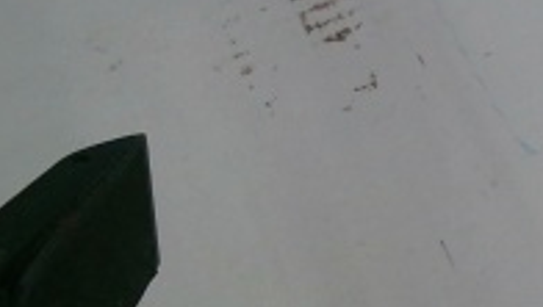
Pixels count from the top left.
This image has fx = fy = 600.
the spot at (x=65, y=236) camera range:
7.5 centimeters
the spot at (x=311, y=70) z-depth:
32.3 centimeters
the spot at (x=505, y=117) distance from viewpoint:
31.2 centimeters
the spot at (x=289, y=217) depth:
29.7 centimeters
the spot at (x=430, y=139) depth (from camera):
30.9 centimeters
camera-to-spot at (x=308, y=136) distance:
31.1 centimeters
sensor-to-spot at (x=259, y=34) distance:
33.1 centimeters
